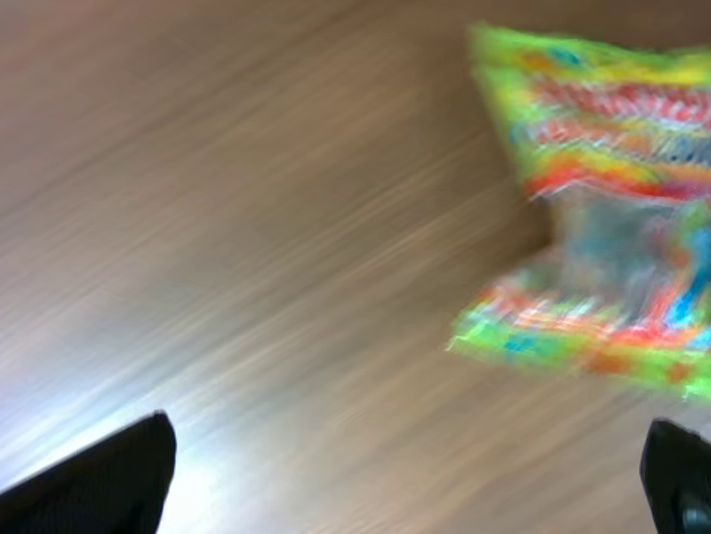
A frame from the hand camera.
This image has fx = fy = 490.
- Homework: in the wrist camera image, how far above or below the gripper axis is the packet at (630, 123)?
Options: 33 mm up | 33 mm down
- 33 mm up
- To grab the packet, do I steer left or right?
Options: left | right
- right
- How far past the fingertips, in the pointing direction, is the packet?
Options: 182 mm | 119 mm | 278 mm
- 182 mm
